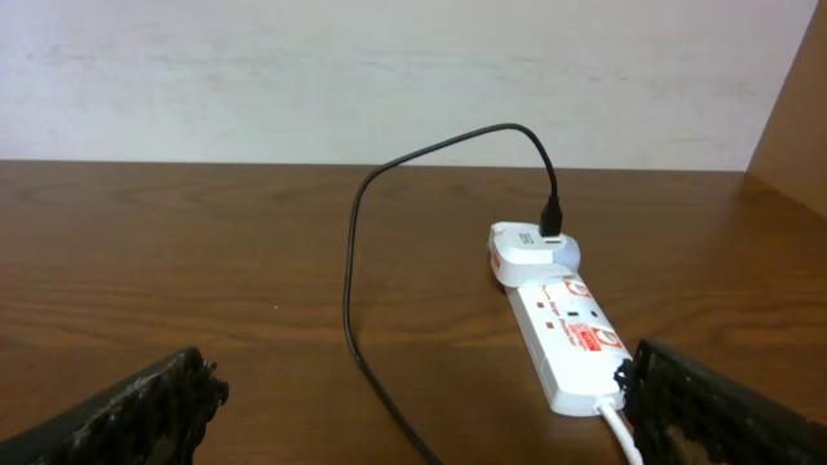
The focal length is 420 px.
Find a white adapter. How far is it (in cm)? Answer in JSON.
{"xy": [578, 350], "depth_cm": 28.6}
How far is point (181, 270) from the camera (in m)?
0.391
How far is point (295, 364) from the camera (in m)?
0.300
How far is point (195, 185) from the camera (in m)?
0.546
